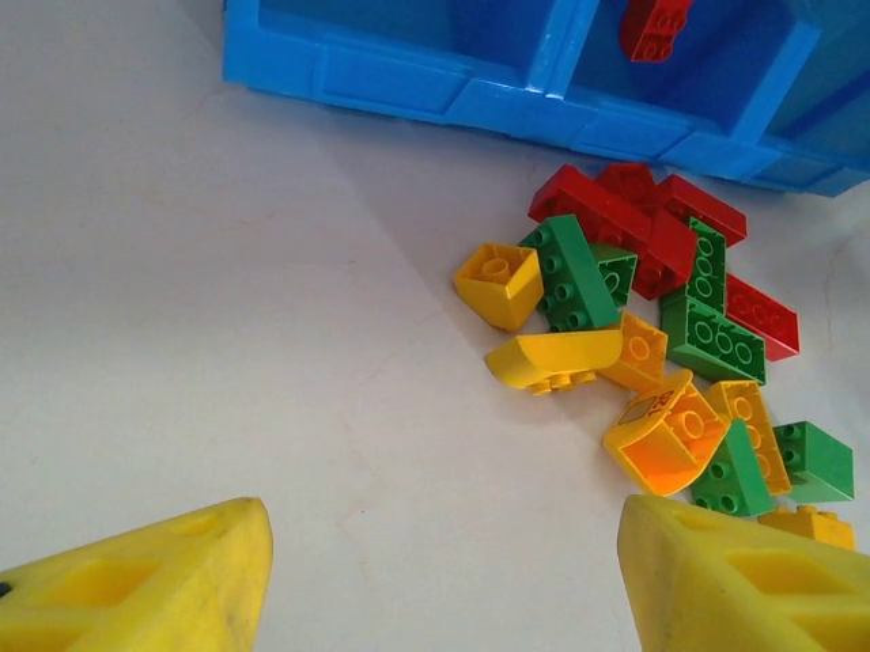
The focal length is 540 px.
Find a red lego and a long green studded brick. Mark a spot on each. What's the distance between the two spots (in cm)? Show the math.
Red lego: pixel (751, 306), depth ≈ 33.8 cm
Long green studded brick: pixel (575, 304), depth ≈ 27.0 cm
Offset in the image plane ≈ 13.1 cm
Depth offset = 33.8 − 27.0 = 6.8 cm
Total distance = √(offset in the image plane² + depth offset²) = √(13.1² + 6.8²) = 14.8 cm
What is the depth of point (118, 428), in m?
0.195
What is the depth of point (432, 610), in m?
0.217
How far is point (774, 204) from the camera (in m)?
0.429
